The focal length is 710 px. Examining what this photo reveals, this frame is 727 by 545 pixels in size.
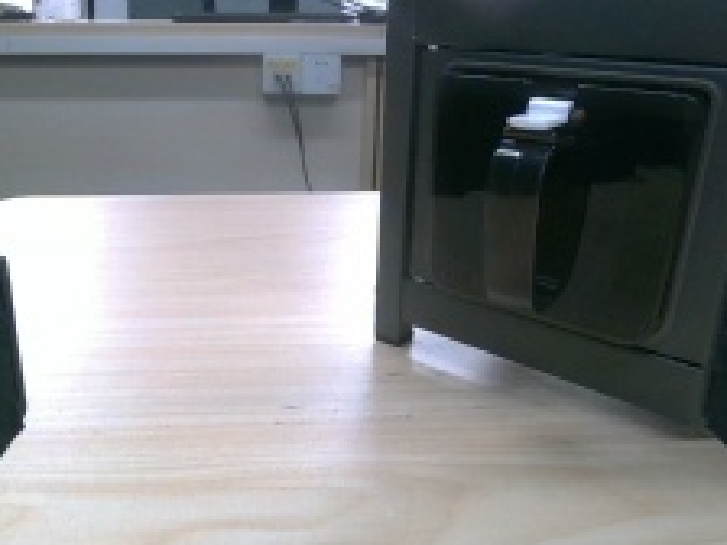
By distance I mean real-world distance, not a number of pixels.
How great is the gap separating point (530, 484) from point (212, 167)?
4.670 feet

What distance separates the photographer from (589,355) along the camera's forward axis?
274mm

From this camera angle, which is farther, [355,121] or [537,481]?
[355,121]

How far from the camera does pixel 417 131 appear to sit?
290mm

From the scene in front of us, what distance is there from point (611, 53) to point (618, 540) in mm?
152

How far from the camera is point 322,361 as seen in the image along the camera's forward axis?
1.013 ft

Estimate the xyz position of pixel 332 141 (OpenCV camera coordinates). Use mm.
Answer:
(-72, -297, 1582)

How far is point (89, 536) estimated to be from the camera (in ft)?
0.652

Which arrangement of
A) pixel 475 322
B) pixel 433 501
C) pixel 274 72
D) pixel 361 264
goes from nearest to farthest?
pixel 433 501
pixel 475 322
pixel 361 264
pixel 274 72

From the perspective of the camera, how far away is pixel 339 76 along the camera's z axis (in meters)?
1.527

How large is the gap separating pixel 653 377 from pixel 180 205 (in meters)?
0.372

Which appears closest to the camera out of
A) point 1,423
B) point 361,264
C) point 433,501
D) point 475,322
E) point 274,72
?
point 1,423

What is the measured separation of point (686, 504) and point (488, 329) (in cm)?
9.3

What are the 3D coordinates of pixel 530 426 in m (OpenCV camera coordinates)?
(0.060, 0.056, 0.271)

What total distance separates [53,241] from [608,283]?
0.348 meters

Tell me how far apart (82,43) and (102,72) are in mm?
72

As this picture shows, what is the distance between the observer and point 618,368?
0.884 ft

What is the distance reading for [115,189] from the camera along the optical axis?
1.551 m

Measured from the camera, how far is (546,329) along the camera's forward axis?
28.1 centimetres

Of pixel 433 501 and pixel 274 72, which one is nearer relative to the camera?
pixel 433 501

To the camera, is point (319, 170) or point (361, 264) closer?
point (361, 264)

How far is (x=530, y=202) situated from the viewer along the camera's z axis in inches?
9.63

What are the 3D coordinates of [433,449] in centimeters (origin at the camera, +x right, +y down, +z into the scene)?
(2.3, 6.1, 25.2)
